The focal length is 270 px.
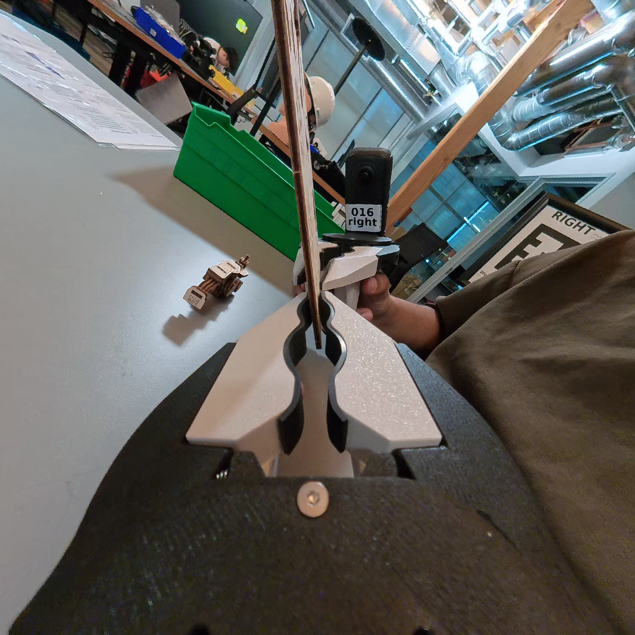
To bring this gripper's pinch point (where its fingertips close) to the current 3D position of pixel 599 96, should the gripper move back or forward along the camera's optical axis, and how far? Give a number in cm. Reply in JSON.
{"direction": "forward", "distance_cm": 214.8}

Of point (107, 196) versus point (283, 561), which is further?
point (107, 196)

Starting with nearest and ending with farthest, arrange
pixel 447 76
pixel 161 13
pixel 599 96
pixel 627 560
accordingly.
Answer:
pixel 627 560
pixel 599 96
pixel 161 13
pixel 447 76

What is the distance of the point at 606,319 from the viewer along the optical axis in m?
0.254

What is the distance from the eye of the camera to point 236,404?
2.85 inches

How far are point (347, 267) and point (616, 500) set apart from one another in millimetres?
233

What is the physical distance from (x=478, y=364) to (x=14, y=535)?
14.29 inches

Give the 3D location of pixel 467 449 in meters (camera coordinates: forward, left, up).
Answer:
(0.062, -0.035, -0.031)

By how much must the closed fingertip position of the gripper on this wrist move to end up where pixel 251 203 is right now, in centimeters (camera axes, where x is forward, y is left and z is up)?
(27.9, 10.8, 17.1)

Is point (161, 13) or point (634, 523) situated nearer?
point (634, 523)

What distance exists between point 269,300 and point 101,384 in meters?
0.206

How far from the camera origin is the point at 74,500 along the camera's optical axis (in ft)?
0.360

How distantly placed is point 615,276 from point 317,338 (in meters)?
0.340

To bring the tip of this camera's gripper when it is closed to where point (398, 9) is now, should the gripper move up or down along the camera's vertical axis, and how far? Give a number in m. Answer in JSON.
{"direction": "up", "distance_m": 4.277}

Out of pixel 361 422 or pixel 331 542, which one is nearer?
pixel 331 542

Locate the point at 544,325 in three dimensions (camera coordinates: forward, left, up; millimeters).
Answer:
(291, -248, -9)

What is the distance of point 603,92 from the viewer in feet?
6.764

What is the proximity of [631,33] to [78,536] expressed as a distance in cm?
289.7

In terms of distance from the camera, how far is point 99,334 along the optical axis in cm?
16.5

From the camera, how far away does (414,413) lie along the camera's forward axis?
0.232 feet

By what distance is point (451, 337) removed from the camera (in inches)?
14.46

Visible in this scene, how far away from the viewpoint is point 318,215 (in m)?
0.441

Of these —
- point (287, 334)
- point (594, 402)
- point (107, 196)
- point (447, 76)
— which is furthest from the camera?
point (447, 76)

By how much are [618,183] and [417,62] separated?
340.9 cm

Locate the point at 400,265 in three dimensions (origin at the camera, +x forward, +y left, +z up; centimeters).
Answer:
(221.4, -68.6, 43.6)

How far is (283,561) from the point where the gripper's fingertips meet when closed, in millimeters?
122

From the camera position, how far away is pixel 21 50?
36.8 cm
